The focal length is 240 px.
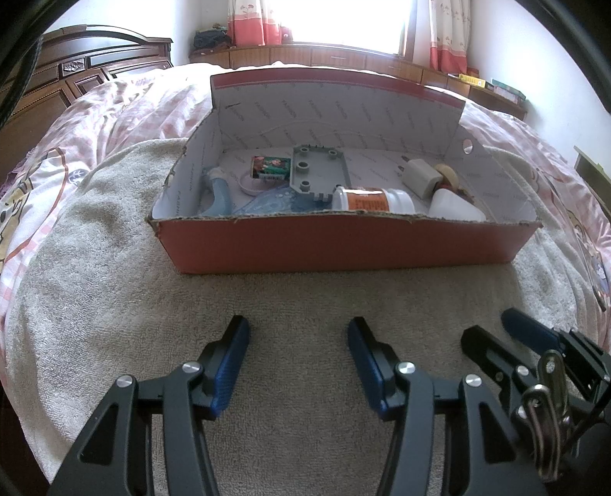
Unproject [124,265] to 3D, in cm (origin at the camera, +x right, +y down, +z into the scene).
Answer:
(-13.5, 1.1, 13.9)

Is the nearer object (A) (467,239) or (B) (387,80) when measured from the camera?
(A) (467,239)

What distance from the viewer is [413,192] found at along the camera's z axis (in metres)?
0.197

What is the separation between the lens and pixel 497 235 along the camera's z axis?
0.120m

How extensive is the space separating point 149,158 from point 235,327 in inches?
9.80

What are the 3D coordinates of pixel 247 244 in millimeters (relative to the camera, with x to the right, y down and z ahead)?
(-29, -2, 116)

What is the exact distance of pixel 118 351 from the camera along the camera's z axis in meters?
0.099

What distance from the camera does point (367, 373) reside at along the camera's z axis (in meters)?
0.081

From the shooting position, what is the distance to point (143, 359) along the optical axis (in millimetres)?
100

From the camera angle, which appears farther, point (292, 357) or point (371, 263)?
point (371, 263)

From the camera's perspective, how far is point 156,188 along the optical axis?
192 millimetres

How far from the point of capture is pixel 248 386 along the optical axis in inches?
3.88

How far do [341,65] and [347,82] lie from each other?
7.322ft

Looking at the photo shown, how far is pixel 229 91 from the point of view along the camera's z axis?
0.607ft

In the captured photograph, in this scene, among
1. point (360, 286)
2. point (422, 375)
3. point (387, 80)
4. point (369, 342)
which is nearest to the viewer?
point (422, 375)

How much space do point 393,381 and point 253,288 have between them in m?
0.091

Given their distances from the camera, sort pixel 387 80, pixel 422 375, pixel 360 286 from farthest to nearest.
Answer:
1. pixel 387 80
2. pixel 360 286
3. pixel 422 375

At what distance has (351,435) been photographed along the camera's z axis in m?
0.084

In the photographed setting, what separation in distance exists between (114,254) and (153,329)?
84 mm

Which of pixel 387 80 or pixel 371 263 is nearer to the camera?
pixel 371 263

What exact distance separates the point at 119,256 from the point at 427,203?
261 millimetres

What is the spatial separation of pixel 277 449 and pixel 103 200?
24.9 cm

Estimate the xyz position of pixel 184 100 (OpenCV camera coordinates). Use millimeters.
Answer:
(-211, -267, 322)
